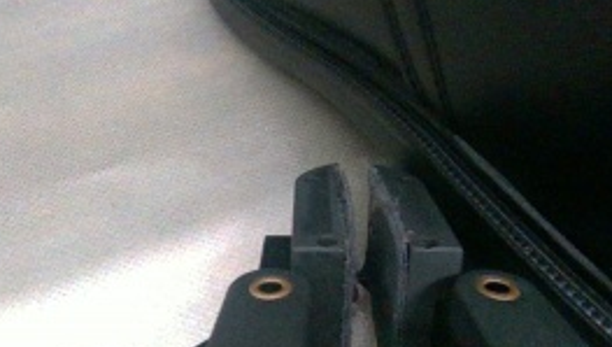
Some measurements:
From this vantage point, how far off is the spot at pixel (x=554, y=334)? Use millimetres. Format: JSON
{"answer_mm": 61}
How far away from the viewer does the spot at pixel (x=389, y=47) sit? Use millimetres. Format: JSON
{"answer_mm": 95}
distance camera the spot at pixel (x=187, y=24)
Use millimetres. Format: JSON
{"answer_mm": 170}
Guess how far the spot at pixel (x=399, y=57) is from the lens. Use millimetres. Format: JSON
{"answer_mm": 94}
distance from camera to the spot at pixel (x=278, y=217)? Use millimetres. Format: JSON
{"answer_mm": 116}
